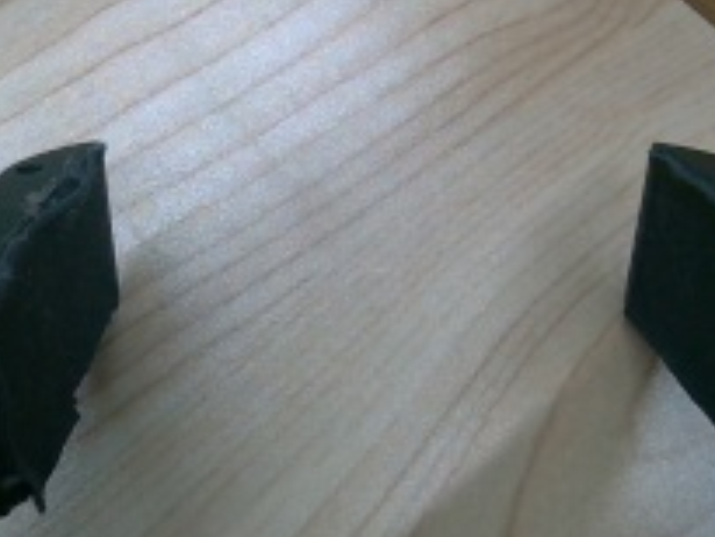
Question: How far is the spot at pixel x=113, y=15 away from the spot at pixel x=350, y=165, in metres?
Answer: 0.046m

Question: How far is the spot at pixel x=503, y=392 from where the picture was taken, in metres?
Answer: 0.100m

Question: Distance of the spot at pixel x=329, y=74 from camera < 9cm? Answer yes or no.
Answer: No

